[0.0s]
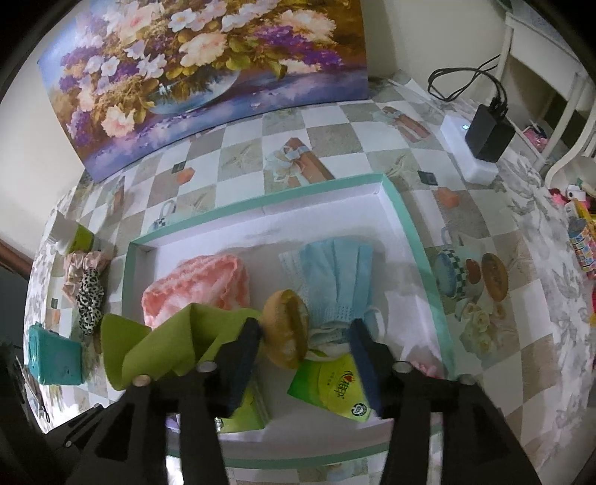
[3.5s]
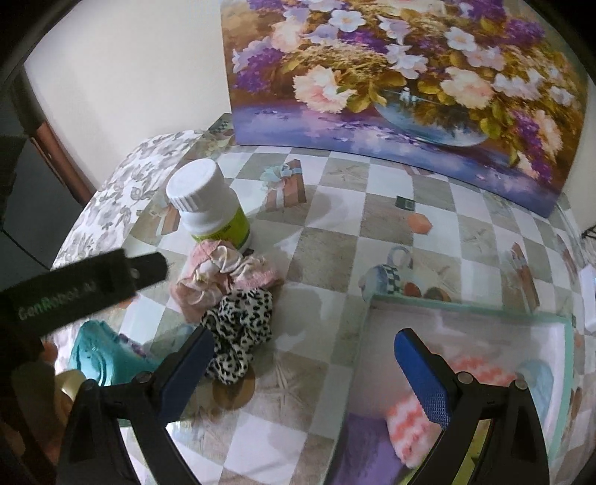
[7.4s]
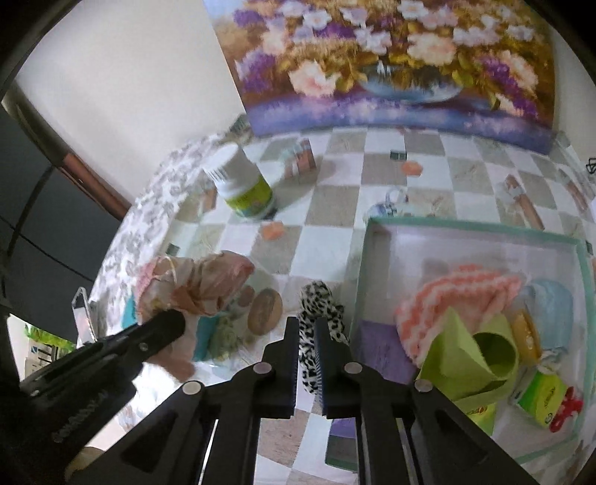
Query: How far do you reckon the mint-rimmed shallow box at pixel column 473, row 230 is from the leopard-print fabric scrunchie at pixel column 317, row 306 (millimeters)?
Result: 175 mm
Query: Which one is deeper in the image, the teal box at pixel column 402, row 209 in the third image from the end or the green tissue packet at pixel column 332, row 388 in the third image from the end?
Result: The teal box lies farther out.
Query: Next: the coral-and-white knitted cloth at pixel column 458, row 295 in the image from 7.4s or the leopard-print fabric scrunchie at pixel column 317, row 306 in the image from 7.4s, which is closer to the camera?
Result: The coral-and-white knitted cloth, I think.
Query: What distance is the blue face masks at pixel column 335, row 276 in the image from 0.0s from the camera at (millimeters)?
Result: Estimated at 167 mm.
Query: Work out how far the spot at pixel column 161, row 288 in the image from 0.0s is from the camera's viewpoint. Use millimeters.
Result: Close to 158 mm.
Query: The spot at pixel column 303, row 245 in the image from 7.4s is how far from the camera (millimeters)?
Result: The depth is 263 mm.
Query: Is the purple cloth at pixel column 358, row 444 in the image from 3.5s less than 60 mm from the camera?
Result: no
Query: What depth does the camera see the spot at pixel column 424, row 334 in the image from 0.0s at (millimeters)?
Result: 168 mm.
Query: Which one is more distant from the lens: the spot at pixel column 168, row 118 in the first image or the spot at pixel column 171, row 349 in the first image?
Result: That would be the spot at pixel column 168, row 118 in the first image.
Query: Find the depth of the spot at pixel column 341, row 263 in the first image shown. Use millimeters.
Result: The spot at pixel column 341, row 263 in the first image shown sits about 173 mm away.
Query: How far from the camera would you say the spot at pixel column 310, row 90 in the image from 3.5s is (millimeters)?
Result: I'd estimate 252 mm.
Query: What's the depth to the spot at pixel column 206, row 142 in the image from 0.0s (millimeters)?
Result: Somewhere near 300 mm.
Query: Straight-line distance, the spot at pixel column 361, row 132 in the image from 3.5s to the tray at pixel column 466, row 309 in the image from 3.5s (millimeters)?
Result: About 261 mm apart.
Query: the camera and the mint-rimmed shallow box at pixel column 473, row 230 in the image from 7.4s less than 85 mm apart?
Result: no
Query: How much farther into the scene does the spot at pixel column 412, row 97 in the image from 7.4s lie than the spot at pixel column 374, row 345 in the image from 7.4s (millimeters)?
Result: The gap is 86 mm.
